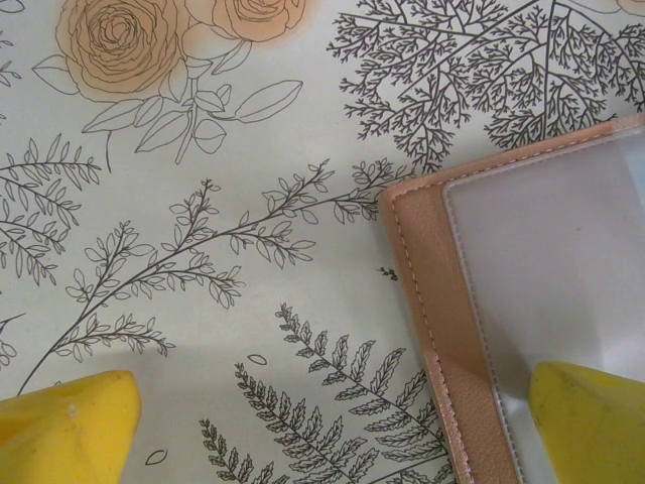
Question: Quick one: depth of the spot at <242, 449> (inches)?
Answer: Its depth is about 4.1 in.

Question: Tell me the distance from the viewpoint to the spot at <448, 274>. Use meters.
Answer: 0.098 m, roughly.

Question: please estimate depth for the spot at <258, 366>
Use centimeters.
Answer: That's 10.5 cm.

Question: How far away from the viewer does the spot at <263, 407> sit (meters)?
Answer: 0.105 m from the camera.

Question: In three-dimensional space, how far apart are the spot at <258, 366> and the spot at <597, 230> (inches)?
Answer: roughly 3.7 in

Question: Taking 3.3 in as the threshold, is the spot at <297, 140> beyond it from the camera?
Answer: yes

